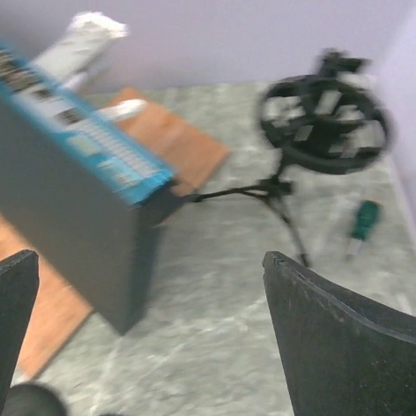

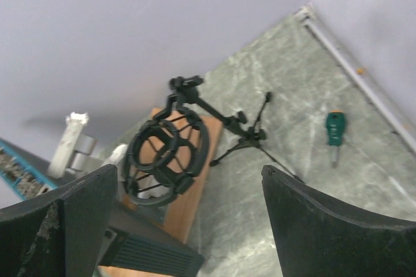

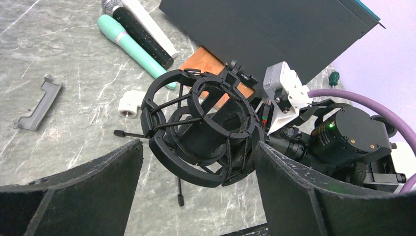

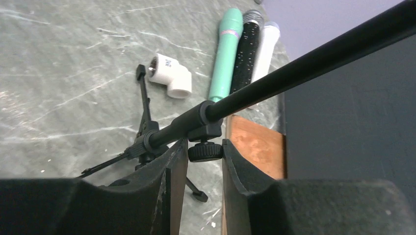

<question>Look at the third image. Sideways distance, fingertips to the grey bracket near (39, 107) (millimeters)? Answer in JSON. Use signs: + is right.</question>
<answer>{"right_mm": -309}</answer>
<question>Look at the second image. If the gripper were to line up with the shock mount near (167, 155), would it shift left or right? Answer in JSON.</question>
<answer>{"value": "left"}</answer>
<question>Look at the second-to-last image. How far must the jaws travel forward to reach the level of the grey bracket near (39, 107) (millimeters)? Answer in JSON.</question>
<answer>{"value_mm": 180}</answer>
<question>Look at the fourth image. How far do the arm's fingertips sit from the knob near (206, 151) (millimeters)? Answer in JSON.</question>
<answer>{"value_mm": 18}</answer>
